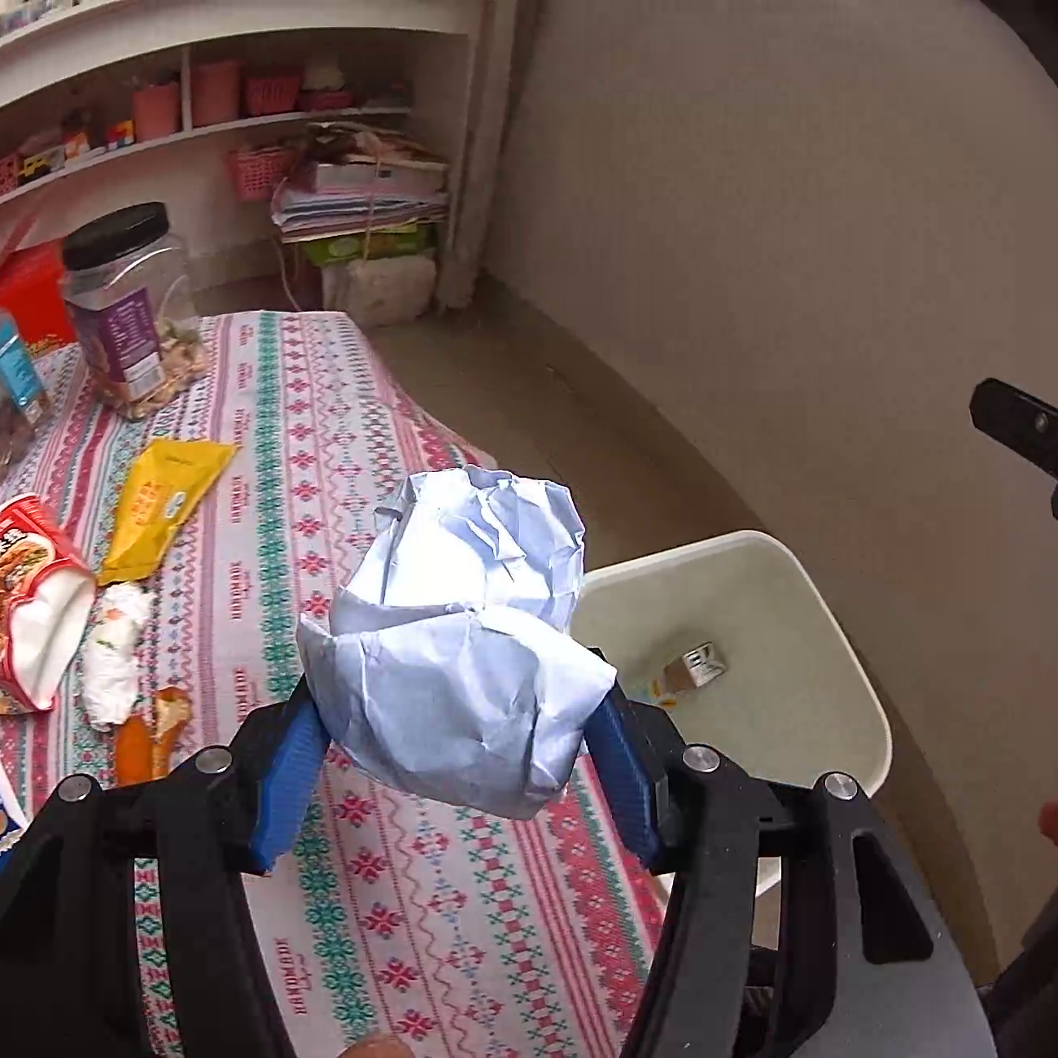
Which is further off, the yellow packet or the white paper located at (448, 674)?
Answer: The yellow packet.
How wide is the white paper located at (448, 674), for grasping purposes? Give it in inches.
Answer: 2.5 inches.
